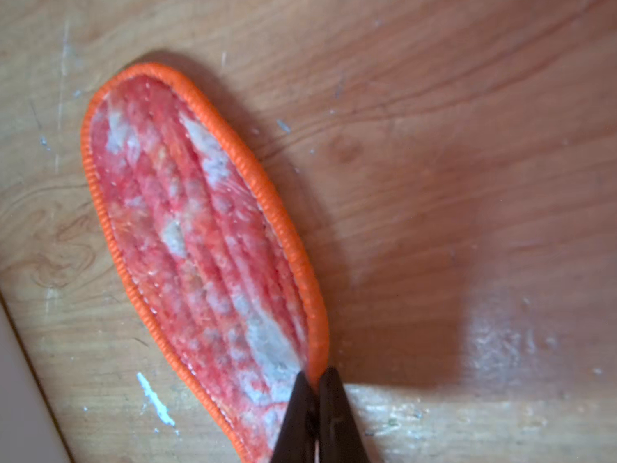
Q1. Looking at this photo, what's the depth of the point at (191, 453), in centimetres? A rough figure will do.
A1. Maybe 13 centimetres.

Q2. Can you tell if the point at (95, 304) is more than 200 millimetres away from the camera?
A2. No

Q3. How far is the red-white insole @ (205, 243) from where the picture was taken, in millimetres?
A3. Its depth is about 100 millimetres.

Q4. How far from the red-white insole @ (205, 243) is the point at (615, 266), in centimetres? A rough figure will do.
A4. About 12 centimetres.

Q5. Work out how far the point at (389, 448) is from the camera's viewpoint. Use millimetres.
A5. Roughly 103 millimetres.

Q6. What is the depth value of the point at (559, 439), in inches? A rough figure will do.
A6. The point at (559, 439) sits about 3 inches away.

